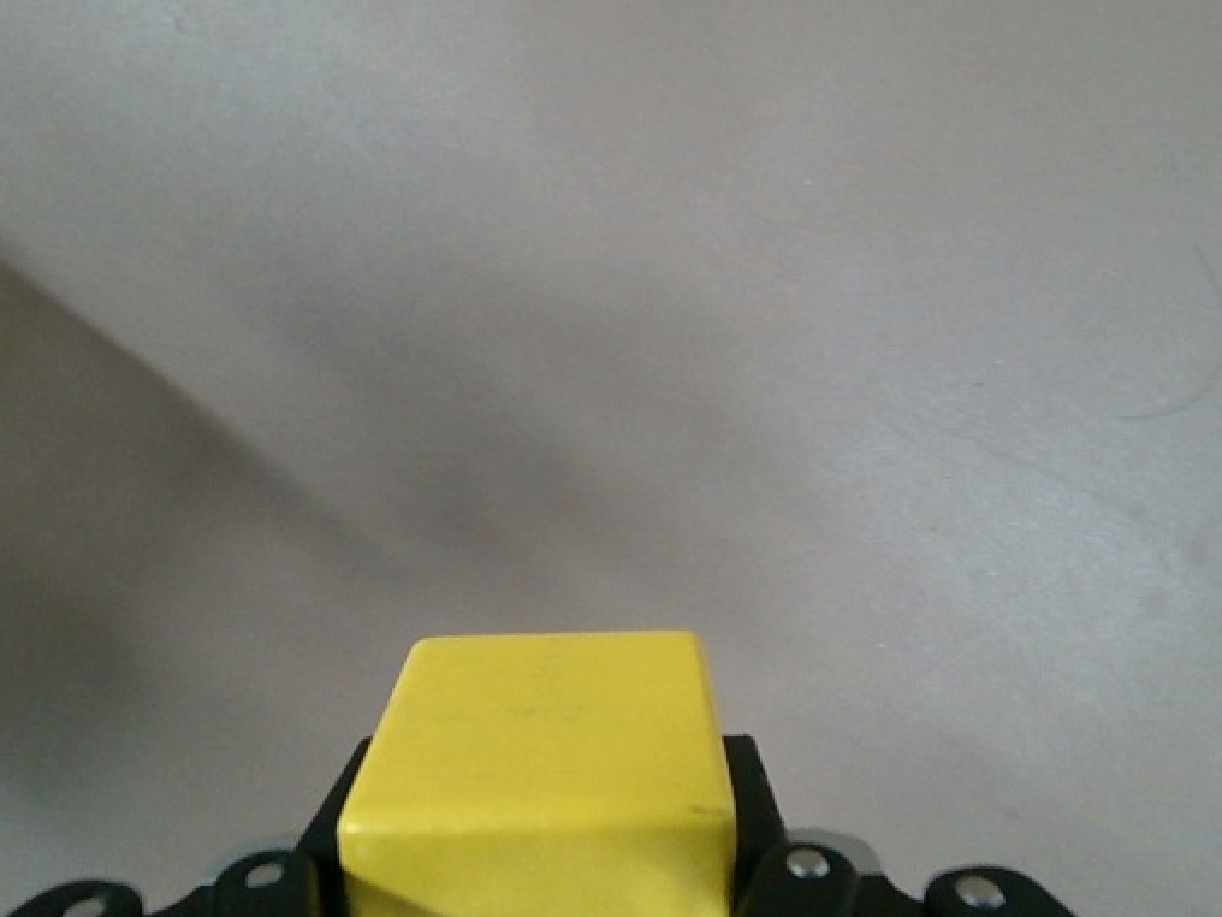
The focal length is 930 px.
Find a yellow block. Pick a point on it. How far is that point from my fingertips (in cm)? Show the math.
Where the fingertips would meet: pixel (557, 781), depth: about 16.4 cm
Yellow block: pixel (542, 817), depth: about 11.2 cm
Ahead = object depth - fingertip depth = 11.2 - 16.4 = -5.2 cm
Right of the fingertips: about 0.2 cm
Down from the fingertips: about -1.5 cm
Distance = sqrt(ahead^2 + right^2 + down^2) = sqrt((-5.2)^2 + 0.2^2 + (-1.5)^2) = 5.4 cm
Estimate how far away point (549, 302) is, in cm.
30.8
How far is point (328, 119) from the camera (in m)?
0.313
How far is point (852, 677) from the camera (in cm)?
30.3
